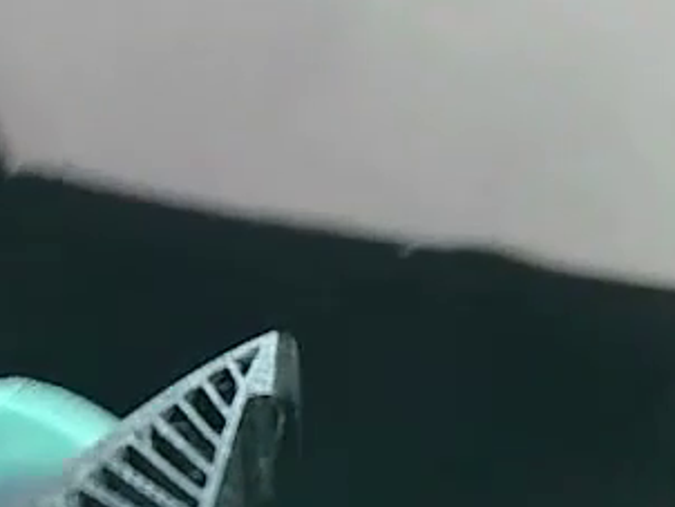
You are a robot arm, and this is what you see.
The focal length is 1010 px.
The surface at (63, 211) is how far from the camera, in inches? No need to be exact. Depth: 26 in.
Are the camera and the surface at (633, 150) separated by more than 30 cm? Yep.
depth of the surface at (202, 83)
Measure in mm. It's 538 mm away.
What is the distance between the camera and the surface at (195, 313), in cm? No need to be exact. I'd say 56 cm.
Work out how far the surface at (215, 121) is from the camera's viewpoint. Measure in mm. Close to 554 mm.
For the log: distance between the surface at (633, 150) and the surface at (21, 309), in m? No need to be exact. 0.36 m
